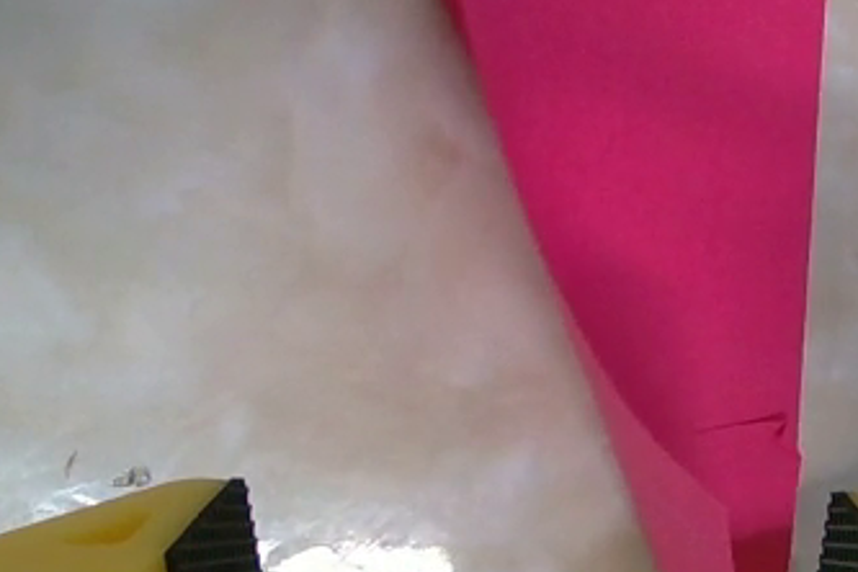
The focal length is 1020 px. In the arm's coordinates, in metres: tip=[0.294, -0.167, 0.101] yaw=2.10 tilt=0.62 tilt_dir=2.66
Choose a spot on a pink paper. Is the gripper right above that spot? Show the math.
Pink paper: at (648, 91)
Going straight down, the gripper lands at: (264, 303)
Error right in the image ≈ 0.073 m
Error up in the image ≈ 0.034 m
Image right, in the arm's axes = (cos(yaw), sin(yaw)) = (cos(2.10), sin(2.10)) = (-0.505, 0.863)
Image up, in the arm's axes = (-sin(yaw), cos(yaw)) = (-0.863, -0.505)
Move = error right × image right + error up × image up = 0.073 × (-0.505, 0.863) + 0.034 × (-0.863, -0.505) = (-0.066, 0.046) m
Target = tip + move = (0.294, -0.167) + (-0.066, 0.046) = (0.228, -0.121) m
Distance to move = √((-0.066)² + 0.046²) = 0.080 m
Lined up (within 0.02 m)? 0.080 ≥ 0.02, so no
